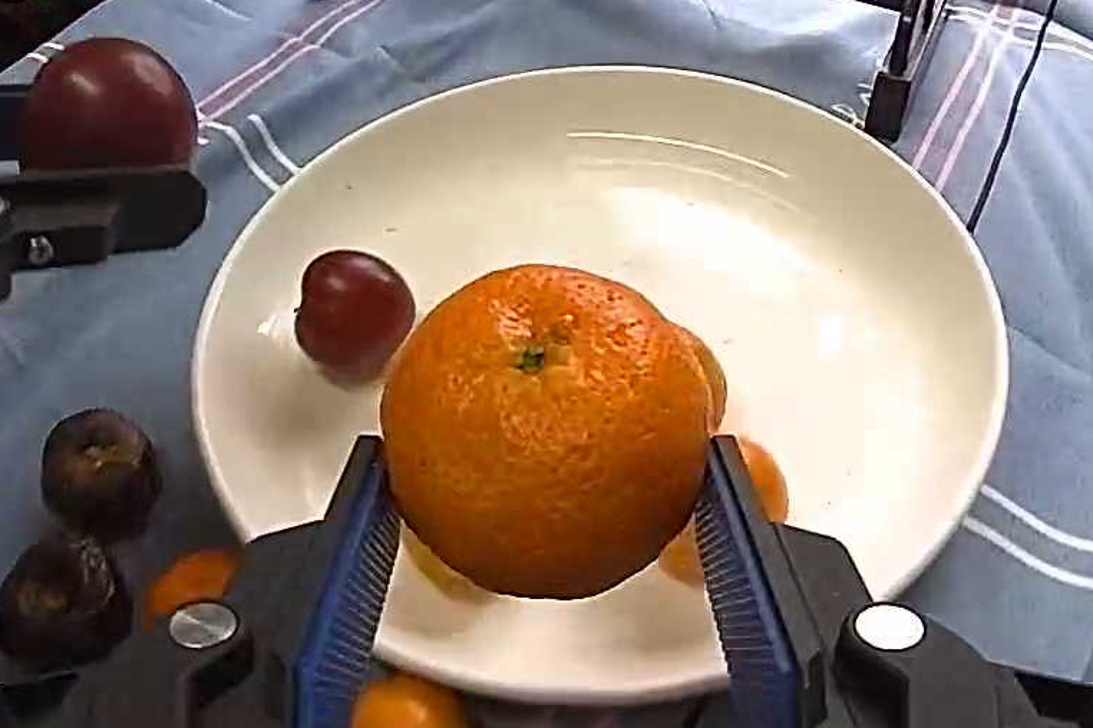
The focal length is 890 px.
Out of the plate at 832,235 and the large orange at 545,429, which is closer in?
The large orange.

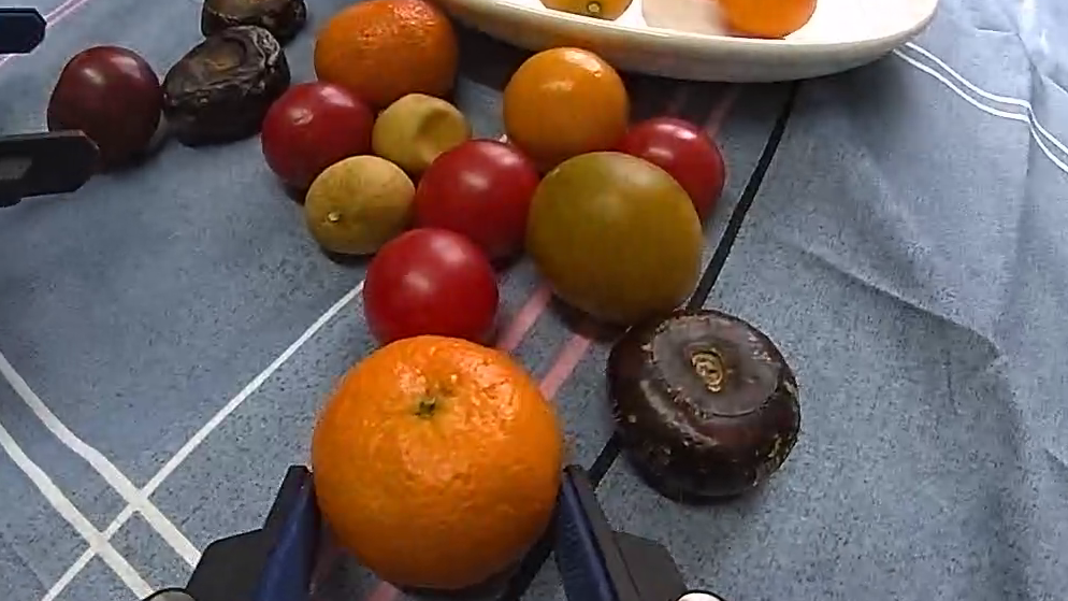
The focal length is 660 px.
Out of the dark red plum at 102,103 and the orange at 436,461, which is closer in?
The orange.

